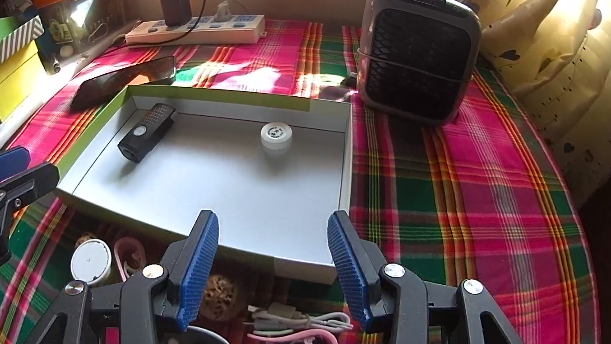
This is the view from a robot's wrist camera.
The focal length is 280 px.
the small white cap seen at x=276, y=136 width ... 2.6 cm
closer: the small heater seen at x=421, y=39 or the black phone seen at x=95, y=91 ... the small heater
the small white cap seen at x=276, y=136 distance from lens ... 23.0 cm
